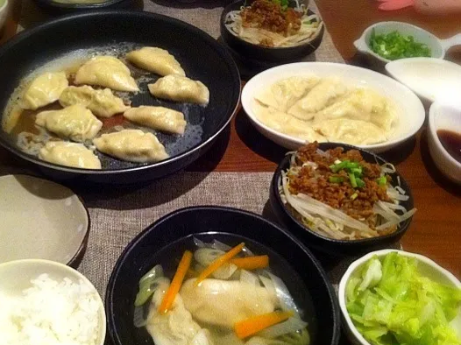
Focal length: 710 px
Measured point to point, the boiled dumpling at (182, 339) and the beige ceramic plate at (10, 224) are 7.4 inches apart.
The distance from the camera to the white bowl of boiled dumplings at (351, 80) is 29.6 inches.
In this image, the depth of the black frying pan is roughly 31.4 inches.
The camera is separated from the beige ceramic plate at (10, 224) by 23.9 inches.
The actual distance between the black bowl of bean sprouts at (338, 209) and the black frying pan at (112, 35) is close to 14.0 inches.
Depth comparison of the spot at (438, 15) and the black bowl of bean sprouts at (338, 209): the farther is the spot at (438, 15).
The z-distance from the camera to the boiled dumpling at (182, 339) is 20.7 inches.
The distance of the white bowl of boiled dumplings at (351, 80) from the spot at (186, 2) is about 10.4 inches.
